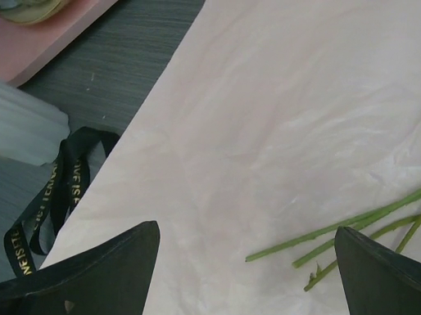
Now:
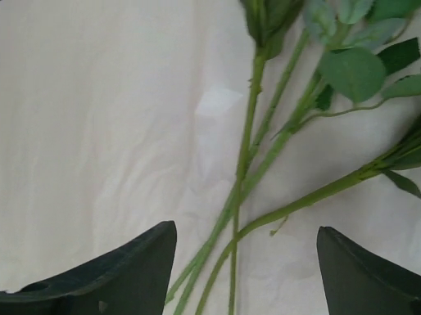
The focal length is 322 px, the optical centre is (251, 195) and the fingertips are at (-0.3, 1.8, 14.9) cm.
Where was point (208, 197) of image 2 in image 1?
[403, 172]
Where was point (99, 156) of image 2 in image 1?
[309, 90]
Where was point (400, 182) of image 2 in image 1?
out of view
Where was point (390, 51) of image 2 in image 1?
out of view
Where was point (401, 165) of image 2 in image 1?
out of view
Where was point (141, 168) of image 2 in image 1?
[348, 118]
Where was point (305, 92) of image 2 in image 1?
out of view
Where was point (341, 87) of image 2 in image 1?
out of view
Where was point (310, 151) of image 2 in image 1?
out of view
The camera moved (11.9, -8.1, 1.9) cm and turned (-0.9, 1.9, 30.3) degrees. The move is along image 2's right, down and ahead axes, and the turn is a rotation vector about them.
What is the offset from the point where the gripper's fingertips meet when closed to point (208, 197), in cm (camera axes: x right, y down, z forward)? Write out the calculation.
Same point in image 1: (403, 172)
Lens distortion: small
With the camera's turn undone = (403, 172) rotated by (0.9, -1.9, -30.3) degrees = (358, 97)
Shift in x = 358 - 208 = 150 px
Pixels from centre = 358 - 251 = 107 px
Depth = (focal length * move right - pixels from centre * move ahead) / shift = (322 * 11.9 - 107 * 1.9) / 150 = (3831.8 - 203.3) / 150 = 3628.5 / 150 = 24.2 cm
Right of the camera = (x - centre x) * depth / focal length = (208 - 251) * 24.2 / 322 = -3.2 cm
Down from the camera = (y - centre y) * depth / focal length = (197 - 195) * 24.2 / 322 = 0.2 cm
From the fingertips = (right, down, depth) - fingertips = (-3.2, 0.2, 24.2) - (-0.3, 1.8, 14.9) = (-2.9, -1.6, 9.3) cm
Between the fingers? no
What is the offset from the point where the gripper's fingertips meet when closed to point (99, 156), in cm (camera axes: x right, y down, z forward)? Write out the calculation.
Same point in image 1: (309, 90)
Lens distortion: small
With the camera's turn undone = (309, 90) rotated by (0.9, -1.9, -30.3) degrees = (237, 73)
Shift in x = 237 - 99 = 138 px
Pixels from centre = 237 - 251 = -14 px
Depth = (focal length * move right - pixels from centre * move ahead) / shift = (322 * 11.9 - (-14) * 1.9) / 138 = (3831.8 - (-26.6)) / 138 = 3858.4 / 138 = 28.0 cm
Right of the camera = (x - centre x) * depth / focal length = (99 - 251) * 28.0 / 322 = -13.2 cm
Down from the camera = (y - centre y) * depth / focal length = (156 - 195) * 28.0 / 322 = -3.4 cm
From the fingertips = (right, down, depth) - fingertips = (-13.2, -3.4, 28.0) - (-0.3, 1.8, 14.9) = (-12.9, -5.2, 13.1) cm
Between the fingers? no
